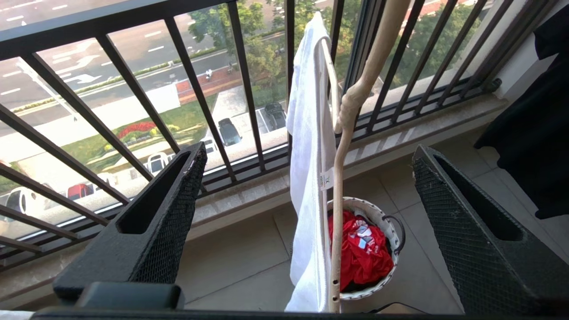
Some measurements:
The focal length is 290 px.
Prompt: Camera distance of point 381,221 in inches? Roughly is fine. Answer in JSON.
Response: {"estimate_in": 45}

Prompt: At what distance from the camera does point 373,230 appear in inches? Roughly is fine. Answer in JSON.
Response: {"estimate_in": 44}

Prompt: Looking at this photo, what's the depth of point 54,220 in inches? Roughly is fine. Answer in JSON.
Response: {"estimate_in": 42}

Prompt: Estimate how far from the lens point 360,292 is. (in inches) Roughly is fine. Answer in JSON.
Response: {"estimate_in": 41}

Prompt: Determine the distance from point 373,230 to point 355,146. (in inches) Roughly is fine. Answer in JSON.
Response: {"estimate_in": 16}

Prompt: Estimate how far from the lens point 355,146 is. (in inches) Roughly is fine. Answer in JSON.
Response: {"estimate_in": 52}

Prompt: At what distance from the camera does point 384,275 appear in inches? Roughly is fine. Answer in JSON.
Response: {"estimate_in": 41}

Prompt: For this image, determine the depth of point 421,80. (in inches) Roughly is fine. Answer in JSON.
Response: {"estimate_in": 46}

